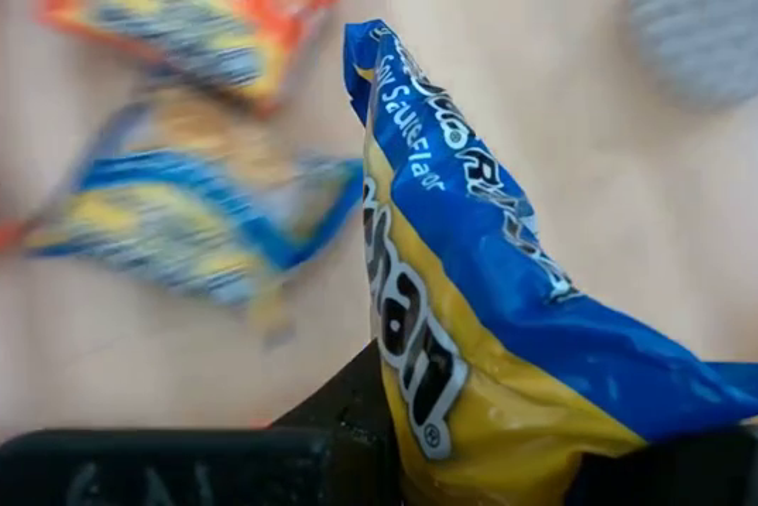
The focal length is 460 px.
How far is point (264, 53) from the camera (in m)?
0.253
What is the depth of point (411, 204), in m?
0.075
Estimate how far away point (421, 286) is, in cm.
7.0
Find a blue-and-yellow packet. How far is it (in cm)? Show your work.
Position in the image: (196, 207)
Edge pixels: (85, 158), (312, 256)
Span in the image = √((312 - 85)² + (256 - 158)²) = 247 px
True span ≈ 12.2 cm
Distance from the camera = focal length · true span / span in the image = 460 · 12.2 / 247 = 22.7 cm
